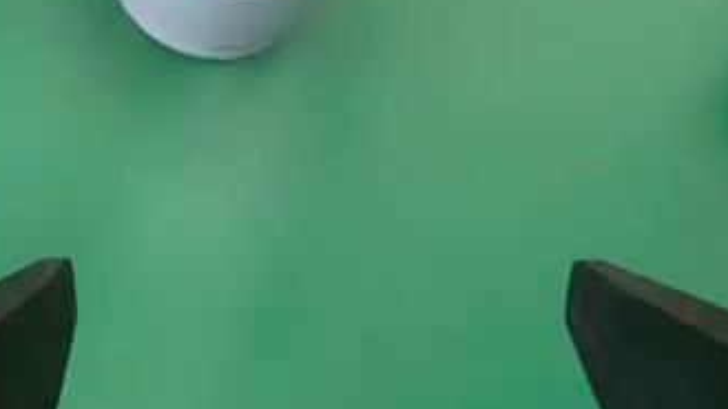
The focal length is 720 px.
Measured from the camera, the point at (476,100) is 0.249 m away.
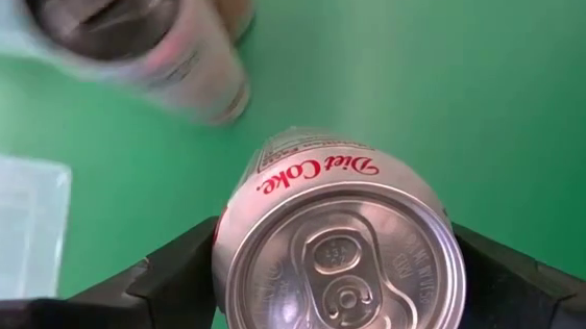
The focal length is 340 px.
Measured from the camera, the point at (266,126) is 0.255 m away.
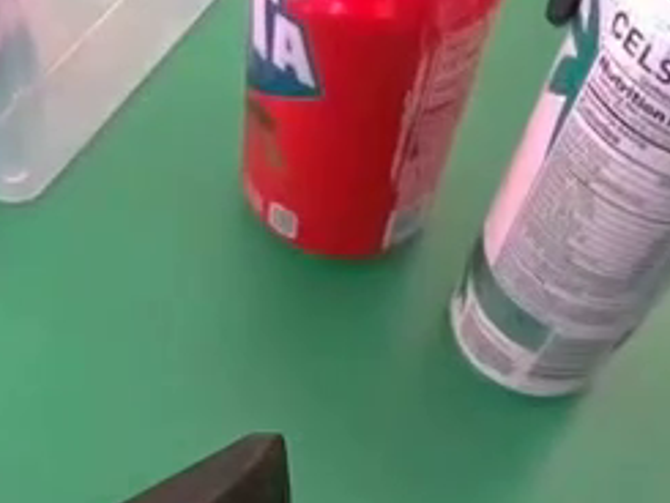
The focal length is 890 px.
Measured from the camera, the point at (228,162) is 0.315 m away.
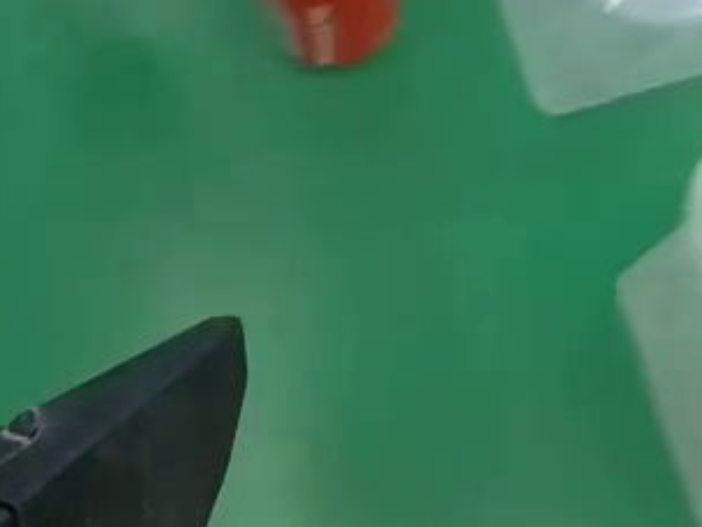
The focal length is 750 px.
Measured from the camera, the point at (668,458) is 0.326 m away.
